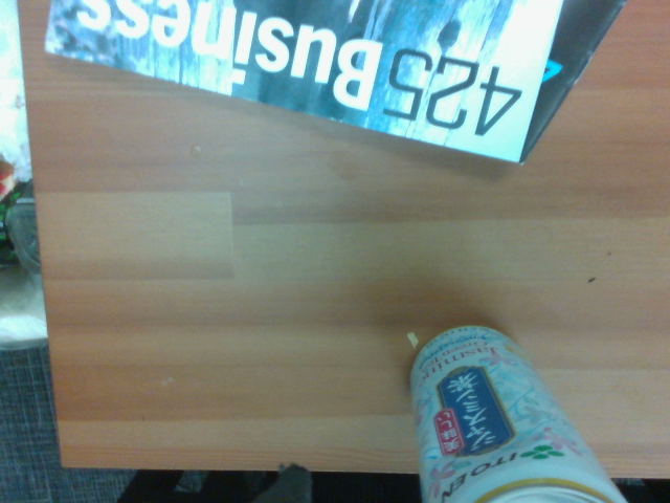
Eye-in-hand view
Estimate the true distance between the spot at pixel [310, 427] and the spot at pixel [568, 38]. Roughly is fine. 22 cm
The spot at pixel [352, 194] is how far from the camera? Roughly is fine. 31 cm
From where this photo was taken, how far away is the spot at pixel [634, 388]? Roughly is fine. 32 cm
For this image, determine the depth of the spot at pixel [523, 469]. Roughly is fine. 18 cm
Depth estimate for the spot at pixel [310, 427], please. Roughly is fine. 33 cm
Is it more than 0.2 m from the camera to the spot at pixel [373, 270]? yes
